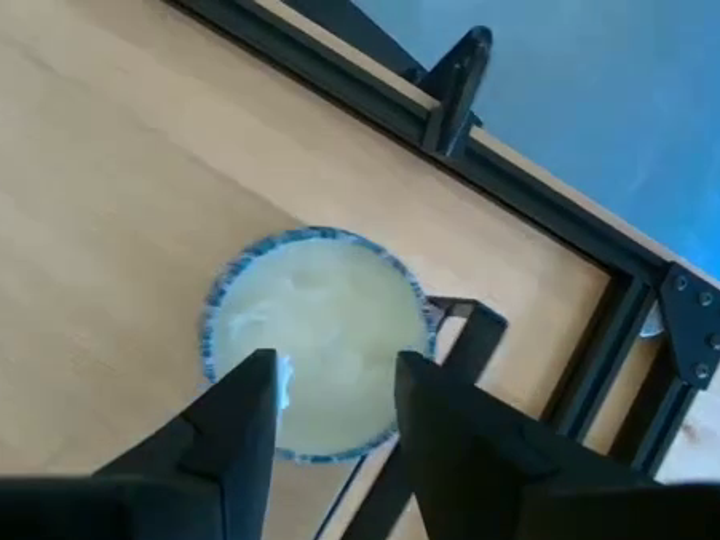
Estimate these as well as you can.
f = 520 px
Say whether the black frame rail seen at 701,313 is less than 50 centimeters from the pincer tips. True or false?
true
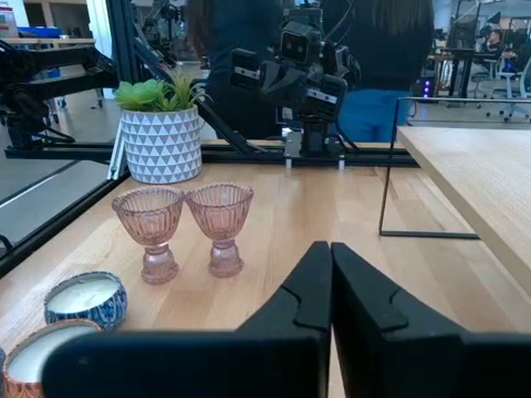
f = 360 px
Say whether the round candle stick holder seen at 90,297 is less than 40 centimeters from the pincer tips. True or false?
true
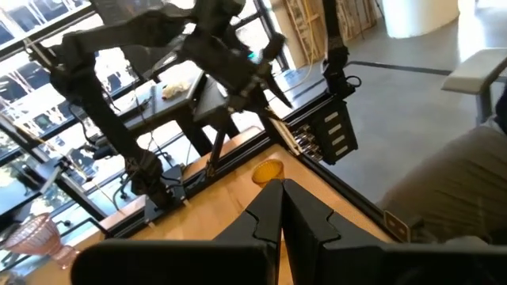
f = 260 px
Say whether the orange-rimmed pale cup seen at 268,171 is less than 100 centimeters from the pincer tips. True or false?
true
